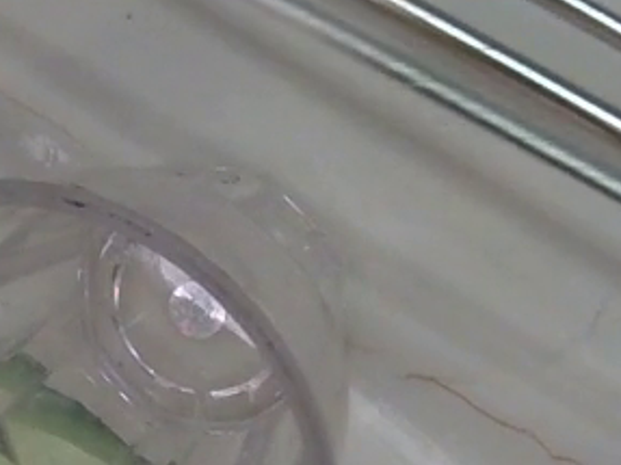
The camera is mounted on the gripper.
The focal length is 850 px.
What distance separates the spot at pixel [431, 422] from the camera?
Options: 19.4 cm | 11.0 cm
19.4 cm
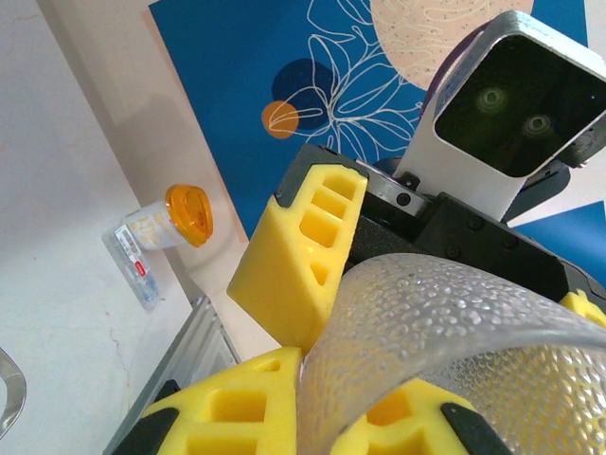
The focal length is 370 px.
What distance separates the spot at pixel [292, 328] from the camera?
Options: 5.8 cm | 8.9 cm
8.9 cm
